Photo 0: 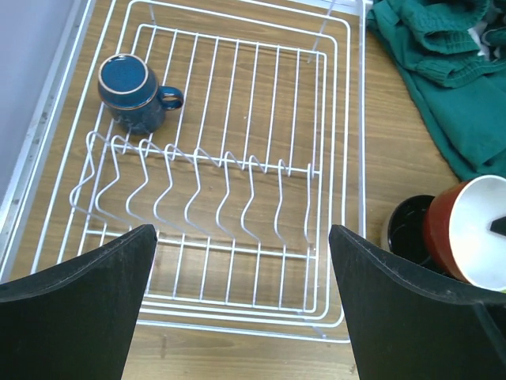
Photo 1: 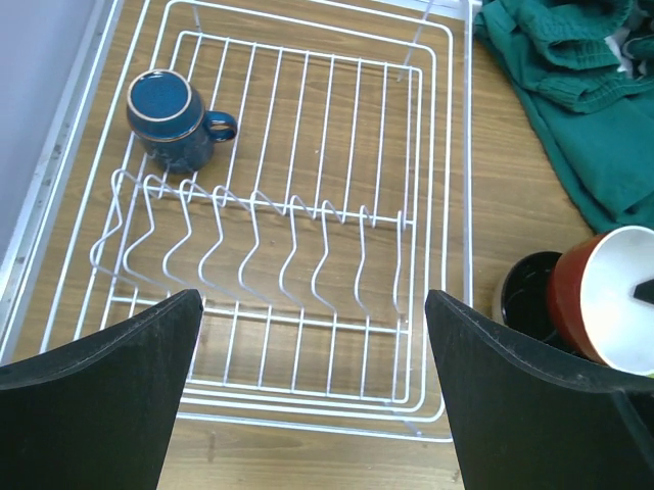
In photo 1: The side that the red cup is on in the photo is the right.
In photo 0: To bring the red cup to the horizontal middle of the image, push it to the left.
